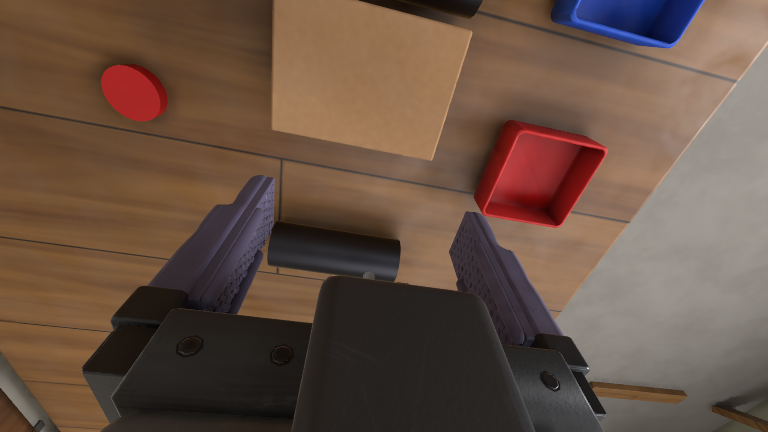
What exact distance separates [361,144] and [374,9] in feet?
0.248

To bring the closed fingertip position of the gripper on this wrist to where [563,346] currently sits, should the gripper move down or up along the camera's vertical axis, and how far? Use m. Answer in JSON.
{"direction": "down", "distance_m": 0.038}

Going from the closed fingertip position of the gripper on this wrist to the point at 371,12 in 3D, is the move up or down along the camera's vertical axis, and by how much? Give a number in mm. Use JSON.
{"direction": "up", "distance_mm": 111}

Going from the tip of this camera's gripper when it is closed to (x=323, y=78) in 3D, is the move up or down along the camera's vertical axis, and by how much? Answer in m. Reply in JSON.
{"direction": "up", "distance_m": 0.083}

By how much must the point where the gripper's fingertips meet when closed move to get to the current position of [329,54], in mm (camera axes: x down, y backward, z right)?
(-93, -17, -24)

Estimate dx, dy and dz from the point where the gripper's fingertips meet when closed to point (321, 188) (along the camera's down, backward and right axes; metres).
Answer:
(-0.027, -0.131, -0.051)

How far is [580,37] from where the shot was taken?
8.94 inches

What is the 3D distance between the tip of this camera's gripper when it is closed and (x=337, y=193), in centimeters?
14.1

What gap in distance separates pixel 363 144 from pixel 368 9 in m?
0.075

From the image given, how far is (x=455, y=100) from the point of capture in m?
0.249

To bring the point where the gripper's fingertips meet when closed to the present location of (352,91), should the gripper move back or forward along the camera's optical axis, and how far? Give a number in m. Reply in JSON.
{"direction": "forward", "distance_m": 0.028}

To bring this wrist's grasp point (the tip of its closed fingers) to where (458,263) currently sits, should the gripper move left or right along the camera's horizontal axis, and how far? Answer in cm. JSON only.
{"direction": "right", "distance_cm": 4.5}

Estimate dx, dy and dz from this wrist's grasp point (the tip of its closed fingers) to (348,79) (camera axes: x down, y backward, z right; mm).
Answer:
(-82, -25, -14)

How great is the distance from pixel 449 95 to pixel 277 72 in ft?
0.341

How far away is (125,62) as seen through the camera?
0.747 ft

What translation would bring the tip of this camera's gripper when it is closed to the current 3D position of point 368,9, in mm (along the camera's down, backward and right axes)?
(-112, -6, -1)

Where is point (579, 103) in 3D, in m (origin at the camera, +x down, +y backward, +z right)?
(-0.093, -0.253, 0.161)

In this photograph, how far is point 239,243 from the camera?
0.103 meters

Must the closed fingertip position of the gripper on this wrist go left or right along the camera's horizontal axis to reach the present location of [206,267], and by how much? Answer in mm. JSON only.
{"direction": "left", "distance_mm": 45}

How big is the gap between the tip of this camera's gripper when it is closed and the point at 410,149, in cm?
7.2
